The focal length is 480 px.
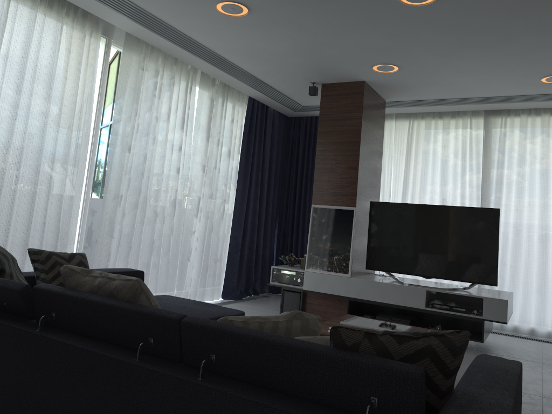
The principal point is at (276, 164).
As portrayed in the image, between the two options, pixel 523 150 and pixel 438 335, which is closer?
pixel 438 335

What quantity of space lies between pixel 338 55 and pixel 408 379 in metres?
3.51

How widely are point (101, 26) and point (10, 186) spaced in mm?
1604

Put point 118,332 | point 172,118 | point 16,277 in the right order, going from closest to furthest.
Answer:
point 118,332
point 16,277
point 172,118

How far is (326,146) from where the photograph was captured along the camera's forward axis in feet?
16.9

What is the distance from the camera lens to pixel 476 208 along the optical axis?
14.6 feet

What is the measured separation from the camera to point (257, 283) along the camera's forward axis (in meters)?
6.35

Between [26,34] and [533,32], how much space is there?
3790 mm

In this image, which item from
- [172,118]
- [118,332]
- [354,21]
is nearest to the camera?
[118,332]

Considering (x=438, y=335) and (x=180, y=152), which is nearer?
(x=438, y=335)

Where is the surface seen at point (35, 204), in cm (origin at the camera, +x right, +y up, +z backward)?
(-187, -31, -370)

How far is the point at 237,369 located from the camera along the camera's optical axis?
1.53 metres

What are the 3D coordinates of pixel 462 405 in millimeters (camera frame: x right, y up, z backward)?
(516, -666, -1315)

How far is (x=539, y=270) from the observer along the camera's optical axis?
5275 mm

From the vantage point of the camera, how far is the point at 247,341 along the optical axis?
150 cm

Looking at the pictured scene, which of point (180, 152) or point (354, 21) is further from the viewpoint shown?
point (180, 152)

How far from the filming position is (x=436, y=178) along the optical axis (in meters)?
6.02

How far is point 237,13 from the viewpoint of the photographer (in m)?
3.69

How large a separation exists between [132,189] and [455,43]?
313cm

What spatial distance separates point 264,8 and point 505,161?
368 cm

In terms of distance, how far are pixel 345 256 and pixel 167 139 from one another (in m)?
2.15

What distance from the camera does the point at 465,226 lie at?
4.48 metres

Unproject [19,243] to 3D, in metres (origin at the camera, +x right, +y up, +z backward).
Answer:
(-1.92, -0.59, -3.56)
